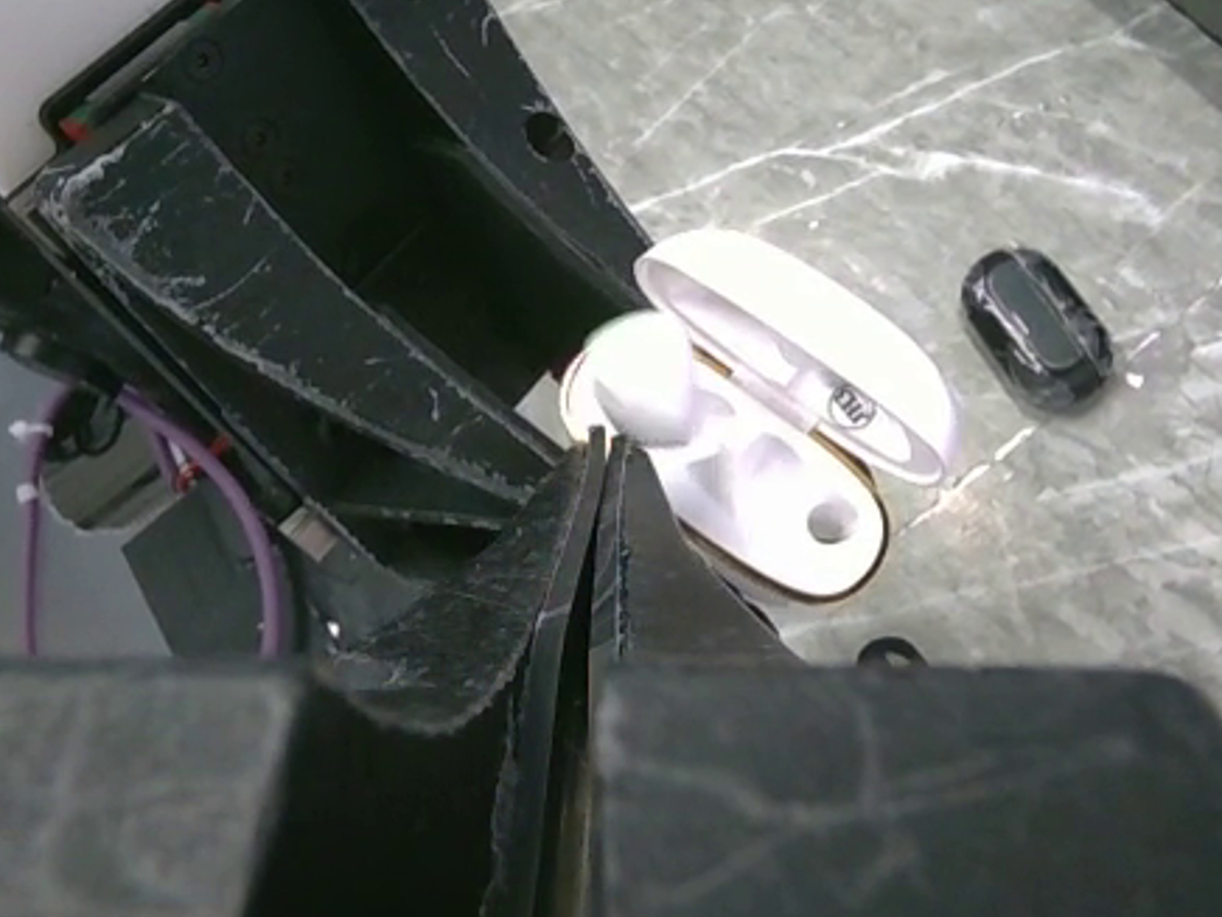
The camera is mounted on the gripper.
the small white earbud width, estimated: 0.014 m
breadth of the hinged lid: 0.018 m
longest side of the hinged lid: 0.051 m
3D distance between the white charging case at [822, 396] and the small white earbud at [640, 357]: 0.027 m
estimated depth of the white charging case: 0.157 m
